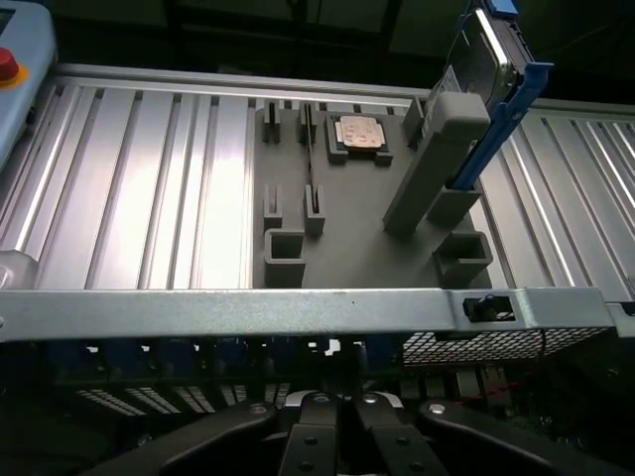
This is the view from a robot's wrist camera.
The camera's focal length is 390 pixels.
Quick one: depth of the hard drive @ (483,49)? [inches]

11.4

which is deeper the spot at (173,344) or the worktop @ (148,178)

worktop @ (148,178)

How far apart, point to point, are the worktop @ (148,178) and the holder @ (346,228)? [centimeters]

19.5

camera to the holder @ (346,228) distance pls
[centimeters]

36.2

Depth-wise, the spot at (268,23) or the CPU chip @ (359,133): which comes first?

CPU chip @ (359,133)

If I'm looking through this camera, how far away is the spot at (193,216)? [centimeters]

35.7

